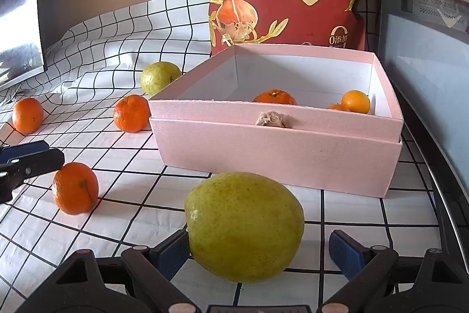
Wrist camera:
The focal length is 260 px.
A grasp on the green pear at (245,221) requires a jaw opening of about 5.2 centimetres.
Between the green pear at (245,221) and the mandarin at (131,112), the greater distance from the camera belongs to the mandarin.
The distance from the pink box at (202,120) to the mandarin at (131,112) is 13.8 centimetres.
